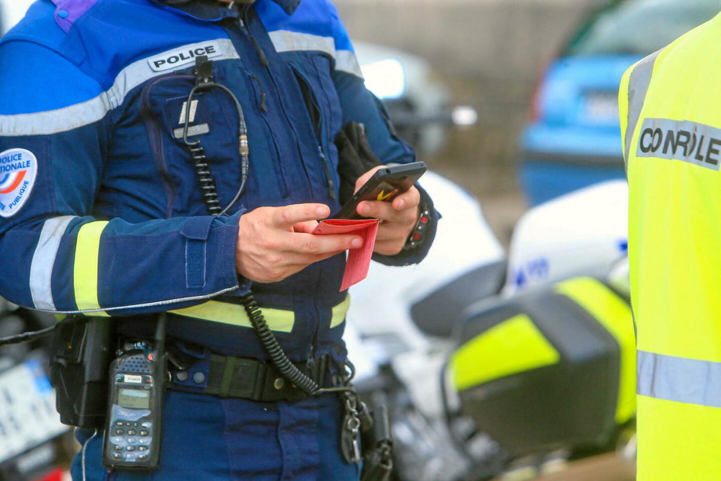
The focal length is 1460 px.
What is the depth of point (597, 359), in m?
2.835
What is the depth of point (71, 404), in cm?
198.3
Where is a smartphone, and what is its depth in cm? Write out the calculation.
Location: (383, 187)
Edges: (333, 216), (425, 162)
Span in the image = sqrt((425 - 333)^2 + (216 - 162)^2) = 107 px
True span ≈ 14.0 cm
Distance = focal length * true span / span in the image = 1460 * 14.0 / 107 = 191.0 cm
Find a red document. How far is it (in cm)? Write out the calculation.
Location: (354, 254)
Edges: (347, 219), (361, 280)
Span in the image = sqrt((361 - 347)^2 + (280 - 219)^2) = 63 px
True span ≈ 8.2 cm
Distance = focal length * true span / span in the image = 1460 * 8.2 / 63 = 190.0 cm
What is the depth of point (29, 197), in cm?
189.3
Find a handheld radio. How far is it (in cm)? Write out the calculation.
Location: (137, 404)
Edges: (127, 467), (160, 314)
Span in the image = sqrt((160 - 127)^2 + (467 - 314)^2) = 157 px
True span ≈ 20.8 cm
Distance = focal length * true span / span in the image = 1460 * 20.8 / 157 = 193.4 cm
